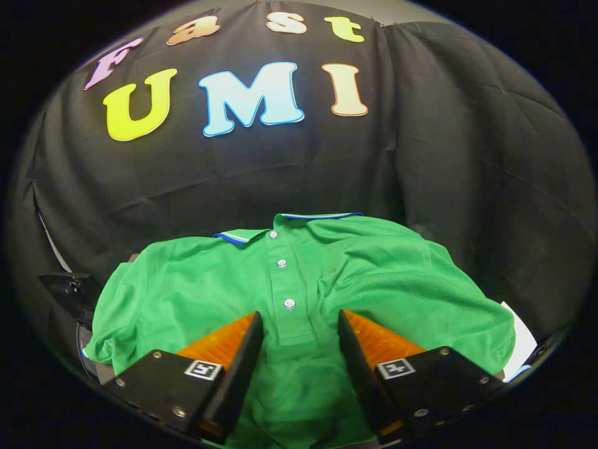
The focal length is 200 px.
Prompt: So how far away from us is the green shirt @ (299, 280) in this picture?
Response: It's 7.2 inches away.

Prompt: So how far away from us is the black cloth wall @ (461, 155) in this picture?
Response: It's 21.4 inches away.

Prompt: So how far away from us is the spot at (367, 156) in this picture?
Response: It's 31.2 inches away.

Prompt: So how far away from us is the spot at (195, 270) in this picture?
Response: It's 8.0 inches away.

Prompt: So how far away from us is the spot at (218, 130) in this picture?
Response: It's 24.2 inches away.

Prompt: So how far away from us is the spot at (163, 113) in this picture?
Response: It's 19.9 inches away.

